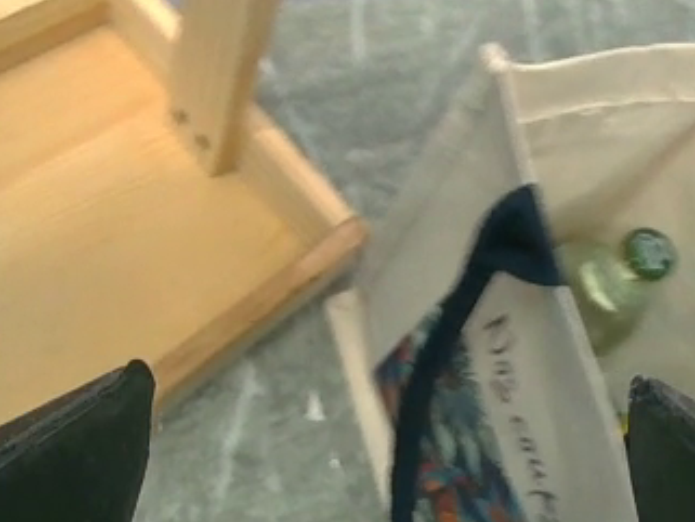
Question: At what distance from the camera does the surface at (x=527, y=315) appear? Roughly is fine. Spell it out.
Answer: Twenty-nine centimetres.

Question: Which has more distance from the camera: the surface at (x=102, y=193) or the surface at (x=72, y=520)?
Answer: The surface at (x=102, y=193).

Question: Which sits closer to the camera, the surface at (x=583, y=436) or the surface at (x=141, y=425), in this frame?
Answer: The surface at (x=141, y=425).

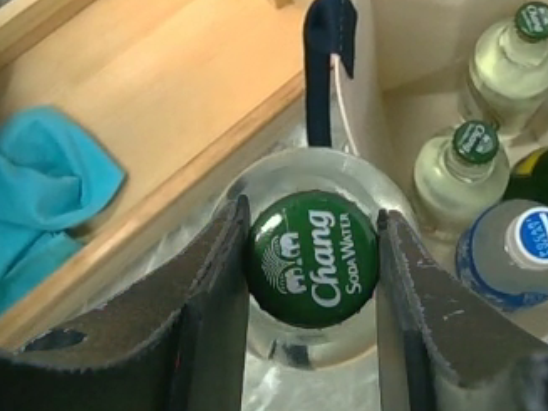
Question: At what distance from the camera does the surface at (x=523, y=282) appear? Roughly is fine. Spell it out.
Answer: Thirty-five centimetres.

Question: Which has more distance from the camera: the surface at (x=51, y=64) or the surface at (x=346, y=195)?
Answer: The surface at (x=51, y=64).

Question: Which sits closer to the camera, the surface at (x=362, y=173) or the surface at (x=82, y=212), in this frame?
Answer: The surface at (x=362, y=173).

